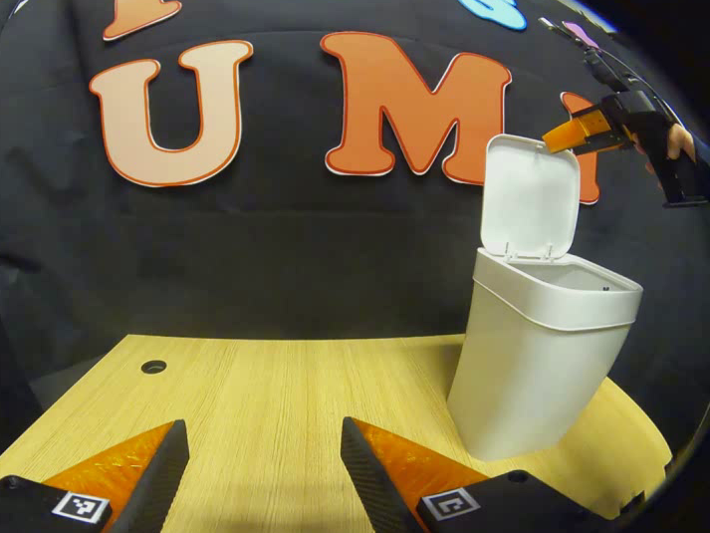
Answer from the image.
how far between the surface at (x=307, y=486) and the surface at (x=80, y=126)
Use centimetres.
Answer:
~73.2 centimetres
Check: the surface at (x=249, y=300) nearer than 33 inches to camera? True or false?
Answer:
true
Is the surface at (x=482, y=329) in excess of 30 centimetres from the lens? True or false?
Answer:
true
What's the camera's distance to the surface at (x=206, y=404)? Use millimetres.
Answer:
~410 millimetres
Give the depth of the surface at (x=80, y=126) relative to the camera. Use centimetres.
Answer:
~35.1 centimetres
